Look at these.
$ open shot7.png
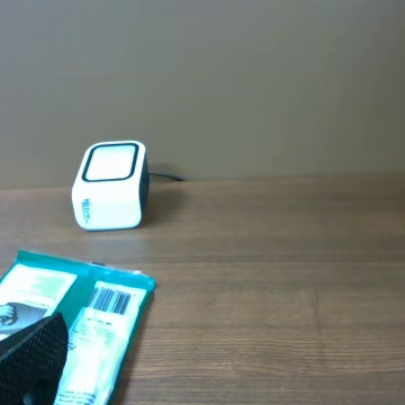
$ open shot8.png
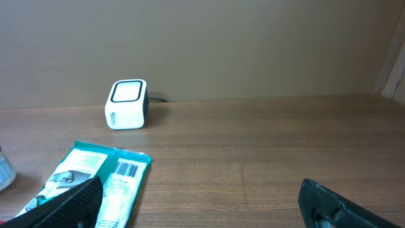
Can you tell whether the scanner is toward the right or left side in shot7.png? left
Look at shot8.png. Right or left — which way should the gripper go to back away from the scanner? right
